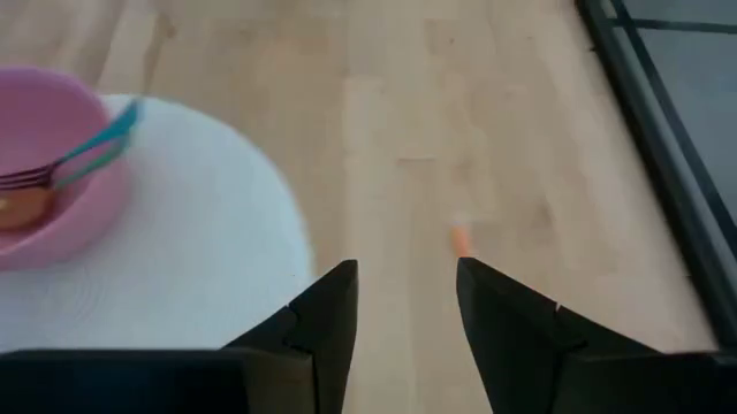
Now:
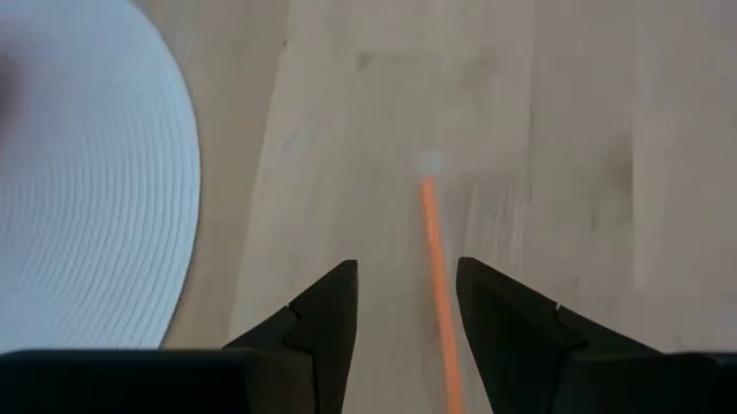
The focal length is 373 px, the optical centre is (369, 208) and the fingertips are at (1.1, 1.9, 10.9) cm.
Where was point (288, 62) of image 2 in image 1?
[353, 167]
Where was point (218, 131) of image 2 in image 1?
[318, 212]
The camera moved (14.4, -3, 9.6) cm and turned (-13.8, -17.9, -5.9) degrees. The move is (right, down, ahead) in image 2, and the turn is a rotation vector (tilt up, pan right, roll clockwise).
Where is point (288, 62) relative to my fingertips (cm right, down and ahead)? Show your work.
In image 1: (353, 167)
Lens distortion: small
With the camera's turn undone = (353, 167) rotated by (13.8, 17.9, 5.9) degrees = (485, 72)
Parallax in x = 485 - 288 = 197 px
Pixels from centre = 485 - 369 = 116 px
Depth = (focal length * move right - pixels from centre * move ahead) / parallax = (373 * 14.4 - 116 * 9.6) / 197 = (5371.2 - 1113.6) / 197 = 4257.6 / 197 = 21.6 cm
Right of the camera = (x - centre x) * depth / focal length = (288 - 369) * 21.6 / 373 = -4.7 cm
Down from the camera = (y - centre y) * depth / focal length = (62 - 208) * 21.6 / 373 = -8.5 cm
From the fingertips = (right, down, depth) - fingertips = (-4.7, -8.5, 21.6) - (1.1, 1.9, 10.9) = (-5.8, -10.4, 10.7) cm
Would the fingertips close on that exact spot? no
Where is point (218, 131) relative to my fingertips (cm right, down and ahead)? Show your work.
In image 1: (318, 212)
Lens distortion: small
With the camera's turn undone = (318, 212) rotated by (13.8, 17.9, 5.9) degrees = (441, 120)
Parallax in x = 441 - 218 = 223 px
Pixels from centre = 441 - 369 = 72 px
Depth = (focal length * move right - pixels from centre * move ahead) / parallax = (373 * 14.4 - 72 * 9.6) / 223 = (5371.2 - 691.2) / 223 = 4680 / 223 = 21.0 cm
Right of the camera = (x - centre x) * depth / focal length = (218 - 369) * 21.0 / 373 = -8.5 cm
Down from the camera = (y - centre y) * depth / focal length = (131 - 208) * 21.0 / 373 = -4.3 cm
From the fingertips = (right, down, depth) - fingertips = (-8.5, -4.3, 21.0) - (1.1, 1.9, 10.9) = (-9.6, -6.2, 10.1) cm
Would the fingertips close on that exact spot? no
